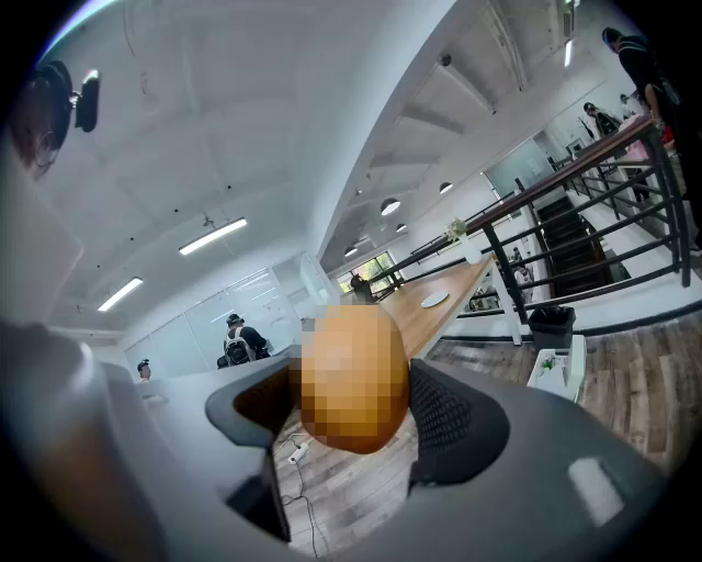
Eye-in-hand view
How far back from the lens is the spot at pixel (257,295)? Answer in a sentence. The distance between the lens and the spot at pixel (257,295) is 339 centimetres.
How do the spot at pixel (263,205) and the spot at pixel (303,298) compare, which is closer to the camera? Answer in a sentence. Comparing the spot at pixel (263,205) with the spot at pixel (303,298), the nearer to the camera is the spot at pixel (263,205).
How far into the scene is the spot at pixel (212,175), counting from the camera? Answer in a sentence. The distance between the lens and the spot at pixel (212,175) is 191 centimetres.
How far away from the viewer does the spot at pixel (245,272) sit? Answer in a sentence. The depth at the spot at pixel (245,272) is 340 centimetres.
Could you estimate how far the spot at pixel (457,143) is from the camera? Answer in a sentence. Looking through the camera, the spot at pixel (457,143) is about 353 centimetres away.
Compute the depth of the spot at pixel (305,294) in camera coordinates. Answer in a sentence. Seen from the camera, the spot at pixel (305,294) lies at a depth of 397 centimetres.
